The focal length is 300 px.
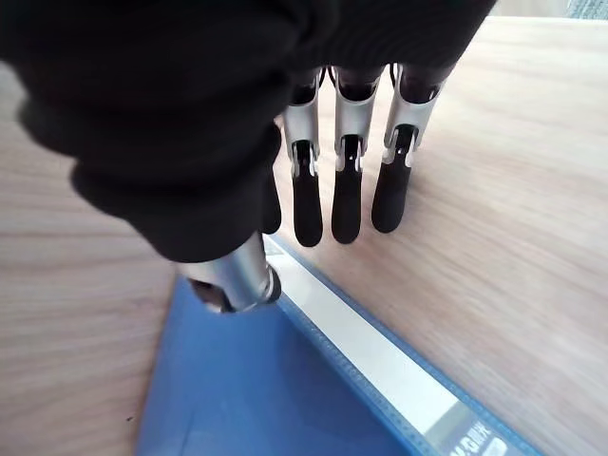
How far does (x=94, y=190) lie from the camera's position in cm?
5.9

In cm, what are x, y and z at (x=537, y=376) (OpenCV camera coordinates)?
(8.8, 4.8, 10.7)

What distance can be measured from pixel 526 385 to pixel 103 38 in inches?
5.96

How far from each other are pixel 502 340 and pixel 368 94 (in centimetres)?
10.8

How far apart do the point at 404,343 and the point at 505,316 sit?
41mm

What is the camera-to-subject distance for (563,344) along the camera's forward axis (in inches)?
4.05

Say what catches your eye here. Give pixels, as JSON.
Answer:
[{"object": "blue folder", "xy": [275, 380]}]

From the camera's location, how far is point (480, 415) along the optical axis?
11.1 cm

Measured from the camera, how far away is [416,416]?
0.369ft

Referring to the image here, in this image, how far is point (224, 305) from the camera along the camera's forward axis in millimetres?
95

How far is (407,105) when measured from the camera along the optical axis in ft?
0.374

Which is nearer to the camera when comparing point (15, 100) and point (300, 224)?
point (15, 100)

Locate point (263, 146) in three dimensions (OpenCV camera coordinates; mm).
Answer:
(-5, -20, 63)

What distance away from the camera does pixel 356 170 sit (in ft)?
0.463

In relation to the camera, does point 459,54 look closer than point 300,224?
Yes

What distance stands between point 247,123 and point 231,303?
0.193 ft

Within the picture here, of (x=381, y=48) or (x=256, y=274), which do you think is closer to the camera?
(x=381, y=48)

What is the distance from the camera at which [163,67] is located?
4.3cm
